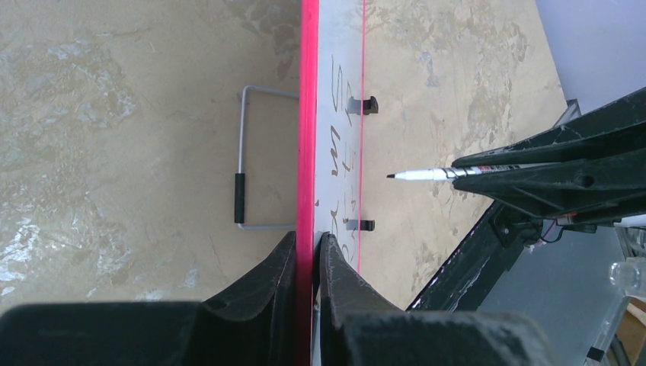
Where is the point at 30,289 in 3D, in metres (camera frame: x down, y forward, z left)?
(0.085, 0.265, 0.243)

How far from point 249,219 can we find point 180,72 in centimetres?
16.5

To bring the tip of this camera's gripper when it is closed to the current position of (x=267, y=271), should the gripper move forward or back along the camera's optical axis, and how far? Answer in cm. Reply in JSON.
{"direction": "back", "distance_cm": 5.2}

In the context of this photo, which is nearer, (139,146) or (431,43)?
(139,146)

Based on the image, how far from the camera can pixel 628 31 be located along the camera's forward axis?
23.55 inches

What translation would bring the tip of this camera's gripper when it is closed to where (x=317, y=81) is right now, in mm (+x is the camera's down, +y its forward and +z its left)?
(-63, -28, -4)

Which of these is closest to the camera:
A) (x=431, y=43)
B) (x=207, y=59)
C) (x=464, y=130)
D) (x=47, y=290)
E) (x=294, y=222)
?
(x=47, y=290)

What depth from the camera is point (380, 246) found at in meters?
0.455

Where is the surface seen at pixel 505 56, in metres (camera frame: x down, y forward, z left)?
(-0.240, 0.599, -0.328)

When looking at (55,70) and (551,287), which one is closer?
(55,70)

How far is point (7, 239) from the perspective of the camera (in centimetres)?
25.8

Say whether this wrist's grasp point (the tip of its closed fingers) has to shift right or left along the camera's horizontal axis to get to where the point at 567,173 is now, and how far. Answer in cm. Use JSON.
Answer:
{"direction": "right", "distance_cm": 16.2}

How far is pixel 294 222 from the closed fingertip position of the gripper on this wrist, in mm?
240

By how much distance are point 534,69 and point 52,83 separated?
76.2 cm

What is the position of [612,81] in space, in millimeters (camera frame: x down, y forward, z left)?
(-213, 659, -580)

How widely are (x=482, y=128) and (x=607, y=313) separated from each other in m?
0.671

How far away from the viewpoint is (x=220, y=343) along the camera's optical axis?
0.132 feet

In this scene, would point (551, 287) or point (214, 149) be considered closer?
point (214, 149)

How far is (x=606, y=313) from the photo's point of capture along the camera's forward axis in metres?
0.826

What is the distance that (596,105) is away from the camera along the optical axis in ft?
2.324

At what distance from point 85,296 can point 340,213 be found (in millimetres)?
249

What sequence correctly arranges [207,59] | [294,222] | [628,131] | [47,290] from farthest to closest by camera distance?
[294,222] > [207,59] > [47,290] > [628,131]

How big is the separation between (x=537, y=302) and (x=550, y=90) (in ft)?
1.442

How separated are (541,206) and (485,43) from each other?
1.432 ft

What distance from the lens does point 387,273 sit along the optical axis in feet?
1.518

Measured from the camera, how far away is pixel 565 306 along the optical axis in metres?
0.720

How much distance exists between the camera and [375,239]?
450 mm
